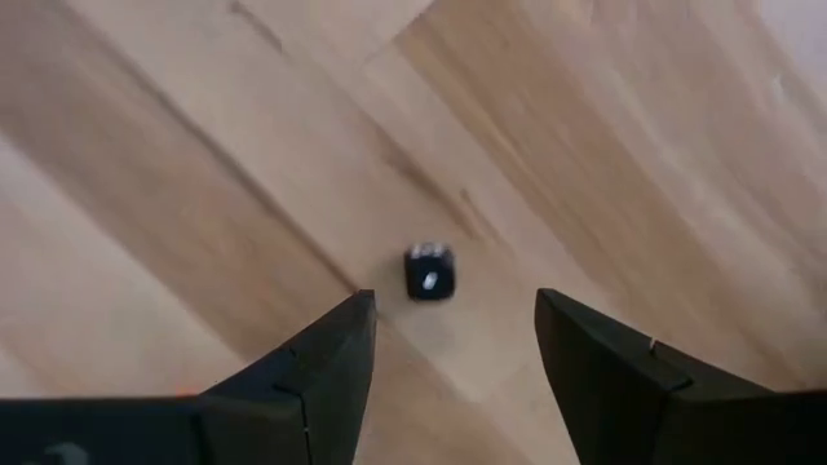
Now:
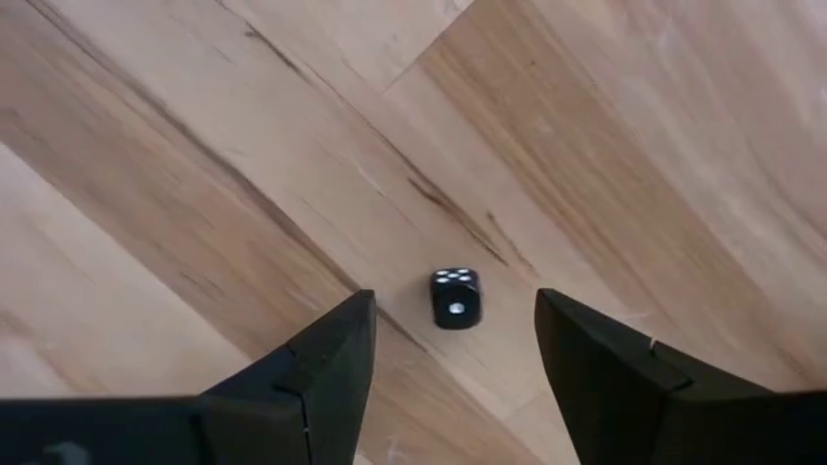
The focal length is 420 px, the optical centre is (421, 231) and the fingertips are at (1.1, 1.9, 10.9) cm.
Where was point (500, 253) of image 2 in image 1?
[474, 229]
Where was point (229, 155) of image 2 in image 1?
[211, 130]
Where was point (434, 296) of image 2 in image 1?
[408, 272]
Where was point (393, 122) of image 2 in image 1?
[371, 97]
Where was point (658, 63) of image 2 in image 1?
[623, 49]
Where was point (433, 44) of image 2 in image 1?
[412, 24]
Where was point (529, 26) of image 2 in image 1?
[503, 10]
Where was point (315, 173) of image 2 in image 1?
[295, 148]
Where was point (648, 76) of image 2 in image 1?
[614, 62]
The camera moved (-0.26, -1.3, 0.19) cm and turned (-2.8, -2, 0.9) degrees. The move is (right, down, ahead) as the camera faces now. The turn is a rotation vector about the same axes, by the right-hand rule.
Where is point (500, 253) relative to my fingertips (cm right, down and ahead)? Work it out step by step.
Match in image 1: (474, 229)
Lens distortion: small
With the camera's turn undone = (474, 229) rotated by (2.8, 2, -0.9) degrees = (489, 207)
Disparity in y = 207 − 253 = -46 px
Pixels from centre = 207 − 231 = -24 px
Depth = (focal length × move down − pixels from centre × move ahead) ÷ disparity = (420 × (-1.3) − (-24) × 0.19) ÷ (-46) = (-546 − (-4.56)) ÷ (-46) = -541.44 ÷ (-46) = 11.8 cm
Right of the camera = (x − centre x) × depth ÷ focal length = (500 − 421) × 11.8 ÷ 420 = 2.2 cm
Down from the camera = (y − centre y) × depth ÷ focal length = (253 − 231) × 11.8 ÷ 420 = 0.6 cm
From the fingertips = (right, down, depth) − fingertips = (2.2, 0.6, 11.8) − (1.1, 1.9, 10.9) = (1.1, -1.3, 0.9) cm
Would closing now pinch that exact spot? maybe
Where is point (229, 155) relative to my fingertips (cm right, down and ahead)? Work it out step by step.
Match in image 1: (211, 130)
Lens distortion: small
With the camera's turn undone = (211, 130) rotated by (2.8, 2, -0.9) degrees = (225, 113)
Disparity in y = 113 − 155 = -42 px
Pixels from centre = 113 − 231 = -118 px
Depth = (focal length × move down − pixels from centre × move ahead) ÷ disparity = (420 × (-1.3) − (-118) × 0.19) ÷ (-42) = (-546 − (-22.42)) ÷ (-42) = -523.58 ÷ (-42) = 12.5 cm
Right of the camera = (x − centre x) × depth ÷ focal length = (229 − 421) × 12.5 ÷ 420 = -5.7 cm
Down from the camera = (y − centre y) × depth ÷ focal length = (155 − 231) × 12.5 ÷ 420 = -2.3 cm
From the fingertips = (right, down, depth) − fingertips = (-5.7, -2.3, 12.5) − (1.1, 1.9, 10.9) = (-6.8, -4.2, 1.6) cm
Would closing now pinch that exact spot? no
